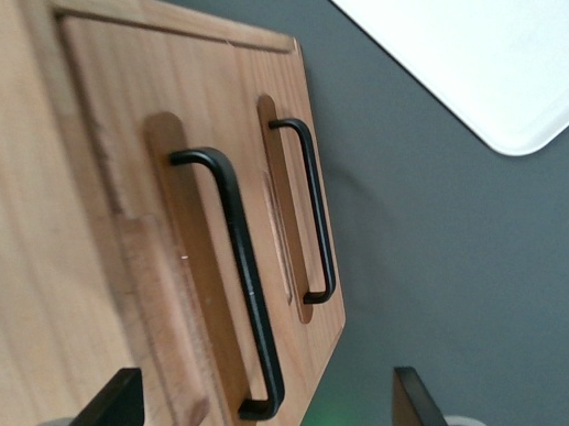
Prompt: Estimate how far from the lens the spot at pixel (360, 151) is.
Response: ~463 millimetres.

Prompt: What is the distance between the camera and the spot at pixel (262, 264)?
Response: ~313 millimetres.

Prompt: Tell me the distance from the camera to the spot at pixel (239, 172).
Response: ~295 millimetres.

